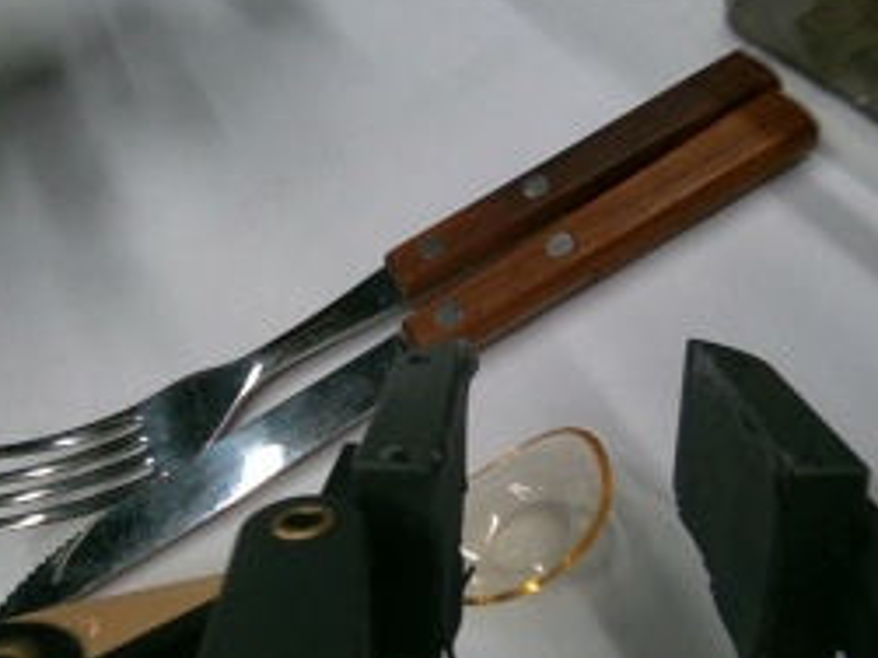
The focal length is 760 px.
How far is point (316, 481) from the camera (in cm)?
15.3
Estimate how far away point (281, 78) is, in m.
0.234
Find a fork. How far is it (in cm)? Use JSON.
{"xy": [106, 456], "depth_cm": 16.6}
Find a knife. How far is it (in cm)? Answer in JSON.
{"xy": [753, 141], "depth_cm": 15.9}
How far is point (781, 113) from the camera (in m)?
0.162
